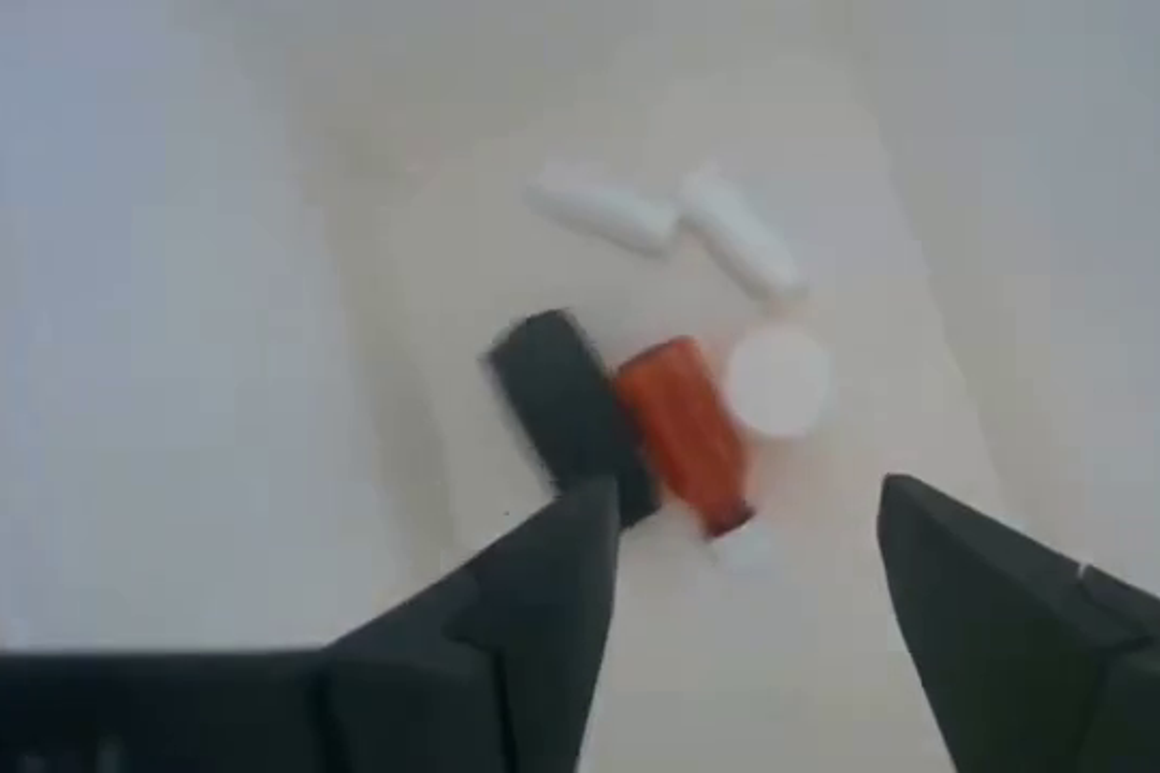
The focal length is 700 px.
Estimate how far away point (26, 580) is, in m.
0.33
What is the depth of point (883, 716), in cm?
31.4
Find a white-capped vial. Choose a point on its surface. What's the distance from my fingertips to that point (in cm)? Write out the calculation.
Where the fingertips would meet: pixel (747, 506), depth: about 10.9 cm
White-capped vial: pixel (778, 381), depth: about 27.3 cm
Ahead = object depth - fingertip depth = 27.3 - 10.9 = 16.4 cm
Right of the fingertips: about 2.8 cm
Down from the fingertips: about -2.1 cm
Distance = sqrt(ahead^2 + right^2 + down^2) = sqrt(16.4^2 + 2.8^2 + (-2.1)^2) = 16.8 cm
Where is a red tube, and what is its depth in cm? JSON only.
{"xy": [688, 439], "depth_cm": 29.0}
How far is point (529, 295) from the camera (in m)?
0.33
